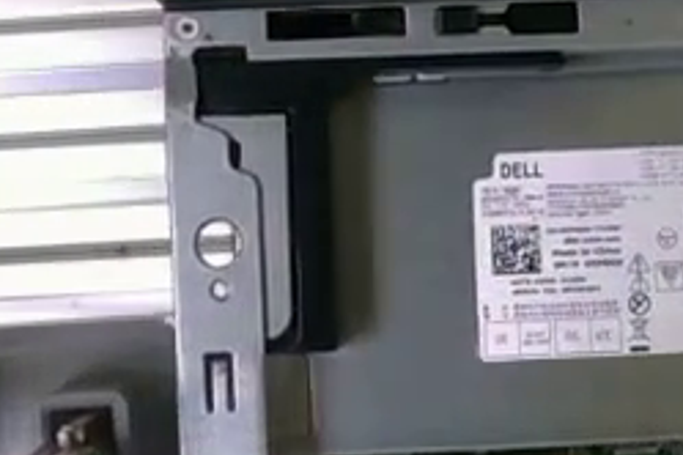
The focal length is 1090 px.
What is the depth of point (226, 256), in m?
0.209
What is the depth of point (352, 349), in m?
0.223
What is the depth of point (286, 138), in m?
0.209
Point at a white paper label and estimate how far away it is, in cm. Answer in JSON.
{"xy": [643, 248], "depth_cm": 22.3}
